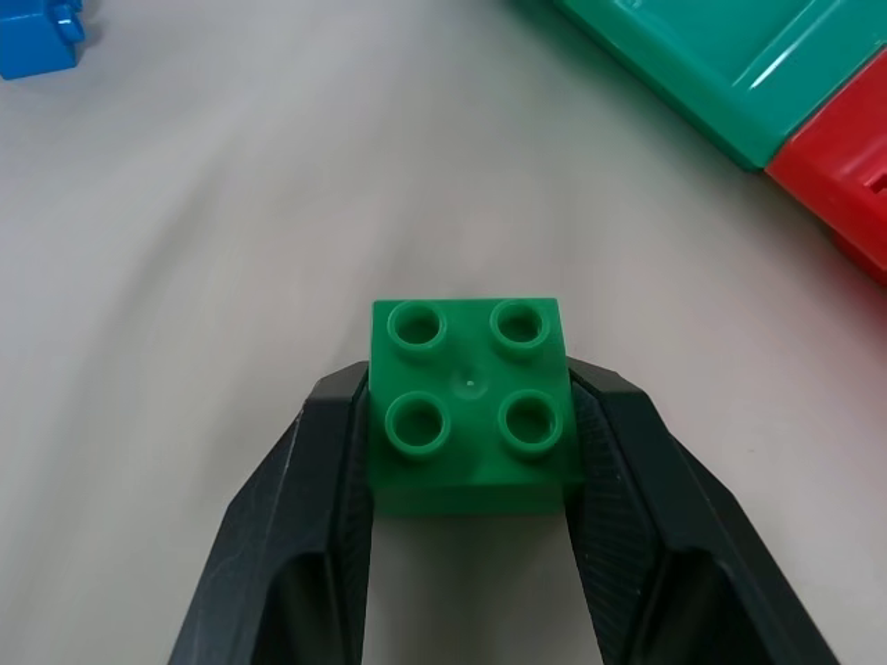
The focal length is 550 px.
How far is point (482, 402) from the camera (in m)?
0.080
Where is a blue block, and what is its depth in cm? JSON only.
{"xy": [42, 31], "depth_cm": 14.4}
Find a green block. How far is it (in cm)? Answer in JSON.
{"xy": [473, 423], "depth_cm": 7.9}
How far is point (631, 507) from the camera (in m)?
0.061
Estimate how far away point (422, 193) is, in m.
0.134
